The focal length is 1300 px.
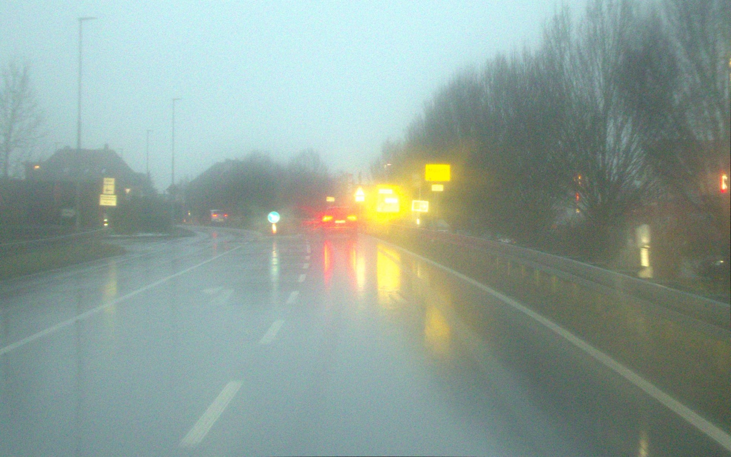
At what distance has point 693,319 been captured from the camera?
1329 centimetres

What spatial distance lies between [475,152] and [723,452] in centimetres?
3997

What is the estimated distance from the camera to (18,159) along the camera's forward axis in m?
46.4

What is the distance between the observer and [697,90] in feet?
71.8

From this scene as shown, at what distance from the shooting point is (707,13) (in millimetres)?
21646

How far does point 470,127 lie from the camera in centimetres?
4820

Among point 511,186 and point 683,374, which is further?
point 511,186

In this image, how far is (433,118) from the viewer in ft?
158

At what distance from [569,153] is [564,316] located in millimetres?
15416

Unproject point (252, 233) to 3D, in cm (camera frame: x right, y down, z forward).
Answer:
(-589, 50, 6952)

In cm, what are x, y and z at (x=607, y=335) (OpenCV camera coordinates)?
(265, 120, 1413)

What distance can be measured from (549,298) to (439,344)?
27.7m

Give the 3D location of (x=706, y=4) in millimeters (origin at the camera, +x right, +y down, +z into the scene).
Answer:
(5703, -3609, 21630)

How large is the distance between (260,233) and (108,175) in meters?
9.16

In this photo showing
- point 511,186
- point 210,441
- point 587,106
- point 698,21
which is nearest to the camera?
point 210,441

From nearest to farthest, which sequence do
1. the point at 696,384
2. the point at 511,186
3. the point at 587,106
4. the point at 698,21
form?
the point at 696,384 → the point at 698,21 → the point at 587,106 → the point at 511,186

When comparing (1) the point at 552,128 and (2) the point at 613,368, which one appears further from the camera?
(1) the point at 552,128

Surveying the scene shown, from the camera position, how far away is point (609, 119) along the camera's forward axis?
32187 mm

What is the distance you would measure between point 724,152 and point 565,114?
10.7 m

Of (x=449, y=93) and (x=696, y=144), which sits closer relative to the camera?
(x=696, y=144)

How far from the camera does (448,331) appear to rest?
1907 inches

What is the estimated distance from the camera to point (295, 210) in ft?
229

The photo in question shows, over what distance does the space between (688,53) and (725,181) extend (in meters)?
2.84
